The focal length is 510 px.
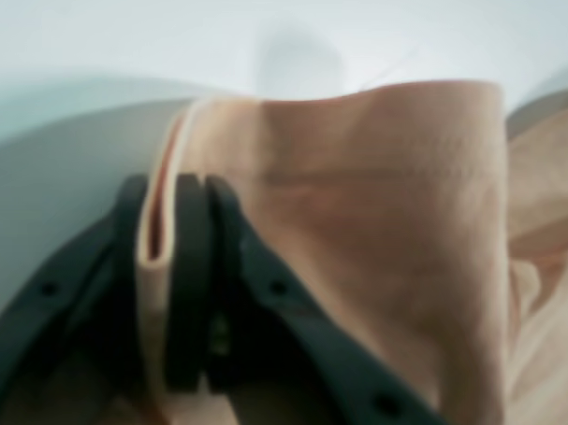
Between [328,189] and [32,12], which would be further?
[328,189]

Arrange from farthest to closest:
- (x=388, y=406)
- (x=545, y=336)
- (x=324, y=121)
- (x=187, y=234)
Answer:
1. (x=545, y=336)
2. (x=324, y=121)
3. (x=187, y=234)
4. (x=388, y=406)

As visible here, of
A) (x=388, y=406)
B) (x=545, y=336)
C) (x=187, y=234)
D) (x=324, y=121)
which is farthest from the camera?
(x=545, y=336)

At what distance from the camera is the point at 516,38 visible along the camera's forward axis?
18.5 centimetres

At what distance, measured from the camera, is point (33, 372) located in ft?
0.21

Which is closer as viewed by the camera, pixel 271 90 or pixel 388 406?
pixel 388 406

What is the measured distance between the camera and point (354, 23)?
14.5cm

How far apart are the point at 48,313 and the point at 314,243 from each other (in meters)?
0.08

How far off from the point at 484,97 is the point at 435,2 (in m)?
0.05

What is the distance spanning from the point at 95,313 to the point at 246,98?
6.9 centimetres

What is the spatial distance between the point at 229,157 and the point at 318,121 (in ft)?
0.07

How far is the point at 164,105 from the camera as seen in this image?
0.382 ft

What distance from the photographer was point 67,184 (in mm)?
105

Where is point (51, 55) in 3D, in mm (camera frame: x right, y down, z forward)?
(-48, -33, 99)

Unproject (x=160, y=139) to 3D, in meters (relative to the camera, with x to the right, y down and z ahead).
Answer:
(-0.029, -0.017, 0.117)

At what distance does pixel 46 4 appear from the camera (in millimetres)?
97

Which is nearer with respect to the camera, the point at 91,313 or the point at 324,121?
the point at 91,313

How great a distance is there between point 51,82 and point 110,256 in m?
0.04

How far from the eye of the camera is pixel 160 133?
11.7 centimetres

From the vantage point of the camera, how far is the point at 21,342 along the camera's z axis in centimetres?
6.5

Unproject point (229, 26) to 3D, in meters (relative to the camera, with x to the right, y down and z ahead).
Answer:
(-0.013, -0.044, 0.123)

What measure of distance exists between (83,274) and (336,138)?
0.07 meters

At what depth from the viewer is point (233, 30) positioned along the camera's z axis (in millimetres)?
124
